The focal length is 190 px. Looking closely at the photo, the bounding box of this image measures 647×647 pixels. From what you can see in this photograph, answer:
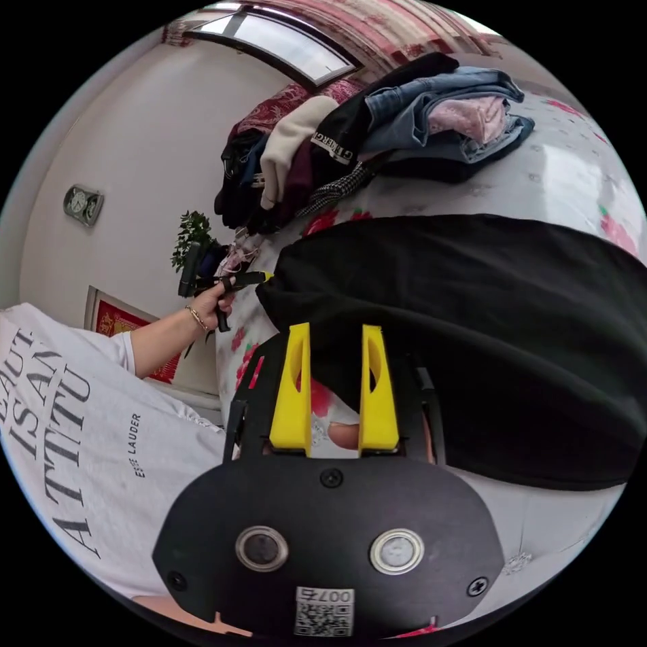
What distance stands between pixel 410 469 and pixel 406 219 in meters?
0.298

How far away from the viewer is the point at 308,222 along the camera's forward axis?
1.838 feet

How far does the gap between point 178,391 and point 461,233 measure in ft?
7.005

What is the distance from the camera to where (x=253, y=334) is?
47.5 centimetres

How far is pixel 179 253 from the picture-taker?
975 mm

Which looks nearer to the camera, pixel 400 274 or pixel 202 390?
pixel 400 274

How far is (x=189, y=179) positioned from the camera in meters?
1.115

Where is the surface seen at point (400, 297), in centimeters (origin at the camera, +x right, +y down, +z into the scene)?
(8.8, -3.0, 20.8)

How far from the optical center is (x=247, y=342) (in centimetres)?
48.4

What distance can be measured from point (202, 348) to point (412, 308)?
6.742 feet

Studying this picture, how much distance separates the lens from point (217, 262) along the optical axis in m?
0.784

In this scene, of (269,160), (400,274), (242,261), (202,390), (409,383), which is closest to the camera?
(409,383)

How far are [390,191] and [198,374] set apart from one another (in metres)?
2.090

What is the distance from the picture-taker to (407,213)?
0.938 feet

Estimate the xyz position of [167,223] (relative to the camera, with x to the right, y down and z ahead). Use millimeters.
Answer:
(-1318, -853, 1171)

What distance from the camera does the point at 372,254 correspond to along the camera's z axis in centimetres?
26.3

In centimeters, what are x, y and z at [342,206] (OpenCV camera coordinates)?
(5.1, -30.9, 45.4)

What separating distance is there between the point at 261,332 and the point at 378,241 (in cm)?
32.9

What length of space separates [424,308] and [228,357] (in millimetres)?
538

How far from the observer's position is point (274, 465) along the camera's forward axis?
0.149 feet

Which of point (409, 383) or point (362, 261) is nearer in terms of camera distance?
point (409, 383)

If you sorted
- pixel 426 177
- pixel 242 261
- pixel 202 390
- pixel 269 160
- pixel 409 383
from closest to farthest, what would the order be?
1. pixel 409 383
2. pixel 426 177
3. pixel 269 160
4. pixel 242 261
5. pixel 202 390
